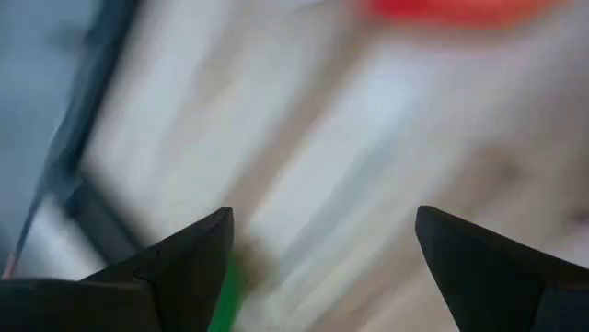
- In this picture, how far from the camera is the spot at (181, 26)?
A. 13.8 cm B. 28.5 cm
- B
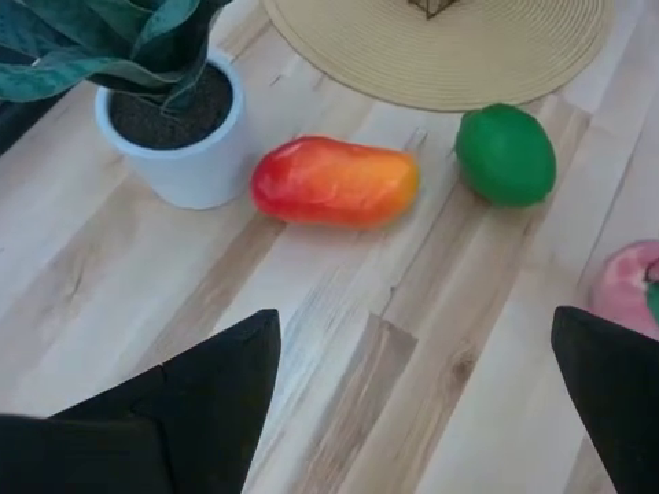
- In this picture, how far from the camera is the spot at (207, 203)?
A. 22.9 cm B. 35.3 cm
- B
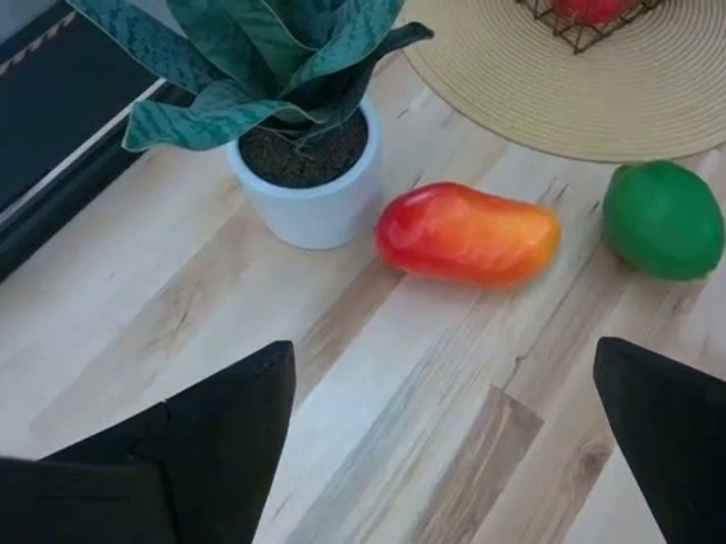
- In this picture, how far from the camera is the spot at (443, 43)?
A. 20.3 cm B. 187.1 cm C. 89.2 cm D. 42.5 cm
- D
